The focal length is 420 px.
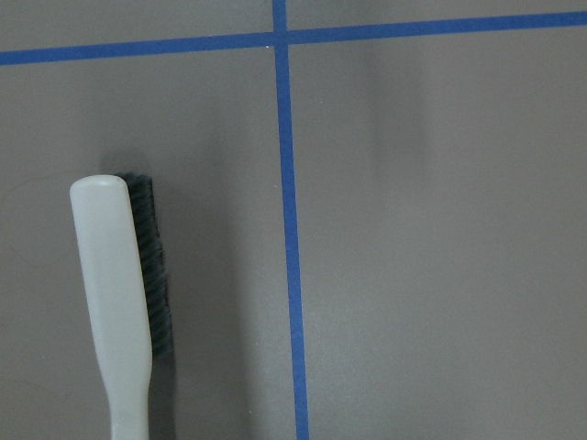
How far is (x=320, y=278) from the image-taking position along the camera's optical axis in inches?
12.89

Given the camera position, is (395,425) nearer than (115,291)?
No

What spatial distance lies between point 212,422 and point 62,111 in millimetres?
269

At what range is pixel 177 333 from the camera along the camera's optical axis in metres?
0.334

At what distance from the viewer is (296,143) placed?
31.9cm

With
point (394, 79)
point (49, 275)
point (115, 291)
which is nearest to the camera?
point (115, 291)

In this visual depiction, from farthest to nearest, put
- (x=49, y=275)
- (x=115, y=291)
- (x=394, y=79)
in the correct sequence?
(x=49, y=275)
(x=394, y=79)
(x=115, y=291)

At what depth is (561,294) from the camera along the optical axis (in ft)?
1.061

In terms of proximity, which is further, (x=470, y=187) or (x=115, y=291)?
(x=470, y=187)

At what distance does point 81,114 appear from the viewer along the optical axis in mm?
322

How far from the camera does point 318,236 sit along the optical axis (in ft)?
1.066

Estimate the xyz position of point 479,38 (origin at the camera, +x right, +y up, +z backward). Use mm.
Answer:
(135, 131, -309)

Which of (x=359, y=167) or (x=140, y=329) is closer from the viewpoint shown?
(x=140, y=329)

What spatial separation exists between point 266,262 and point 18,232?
19.6cm

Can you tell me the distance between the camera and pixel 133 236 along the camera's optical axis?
0.936 ft

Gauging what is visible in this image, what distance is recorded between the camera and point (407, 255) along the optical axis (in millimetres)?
324

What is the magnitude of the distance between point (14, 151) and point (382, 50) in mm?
290

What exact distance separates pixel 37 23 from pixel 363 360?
1.175 ft

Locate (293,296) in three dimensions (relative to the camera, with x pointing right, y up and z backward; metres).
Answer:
(-0.001, -0.061, -0.329)

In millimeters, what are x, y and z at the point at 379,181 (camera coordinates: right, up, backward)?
(64, 28, -320)

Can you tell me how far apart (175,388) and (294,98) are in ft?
0.803

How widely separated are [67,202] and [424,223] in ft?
0.903

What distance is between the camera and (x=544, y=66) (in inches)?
12.18
